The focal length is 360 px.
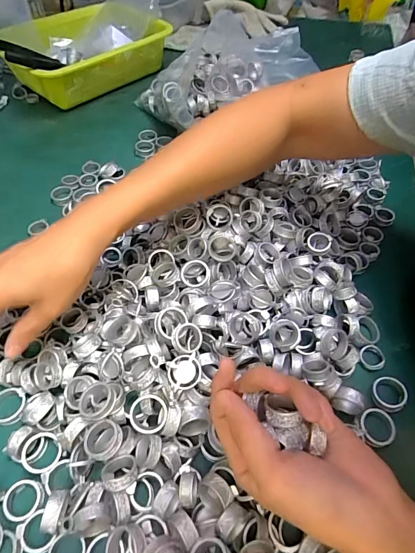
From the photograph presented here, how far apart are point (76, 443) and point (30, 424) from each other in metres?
0.042

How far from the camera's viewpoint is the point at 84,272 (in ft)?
0.876

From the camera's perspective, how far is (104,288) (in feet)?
1.176

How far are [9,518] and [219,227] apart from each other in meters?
0.285

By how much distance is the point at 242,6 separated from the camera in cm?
74.2

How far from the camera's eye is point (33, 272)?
0.255 m

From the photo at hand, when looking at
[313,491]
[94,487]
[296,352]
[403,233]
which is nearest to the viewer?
[313,491]

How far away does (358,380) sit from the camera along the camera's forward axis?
1.048ft

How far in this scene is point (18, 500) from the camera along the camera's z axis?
0.882 ft

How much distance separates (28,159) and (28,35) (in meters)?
0.289

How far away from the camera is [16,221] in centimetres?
44.0

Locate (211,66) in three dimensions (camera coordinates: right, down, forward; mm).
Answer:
(6, -283, 474)

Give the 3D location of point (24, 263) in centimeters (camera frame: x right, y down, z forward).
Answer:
(-12.6, -0.9, 25.5)

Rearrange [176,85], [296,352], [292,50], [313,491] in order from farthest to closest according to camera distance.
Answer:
[292,50], [176,85], [296,352], [313,491]

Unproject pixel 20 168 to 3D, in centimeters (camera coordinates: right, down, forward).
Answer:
(-25.4, -14.8, 49.8)

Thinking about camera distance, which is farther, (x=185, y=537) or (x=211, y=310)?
(x=211, y=310)

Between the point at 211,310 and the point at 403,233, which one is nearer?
the point at 211,310

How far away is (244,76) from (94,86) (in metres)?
0.272

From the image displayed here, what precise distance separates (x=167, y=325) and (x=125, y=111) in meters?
0.425

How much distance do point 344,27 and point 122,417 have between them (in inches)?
36.46

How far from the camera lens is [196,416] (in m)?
0.270

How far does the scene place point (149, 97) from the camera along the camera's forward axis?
564 mm

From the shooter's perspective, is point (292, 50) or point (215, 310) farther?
point (292, 50)
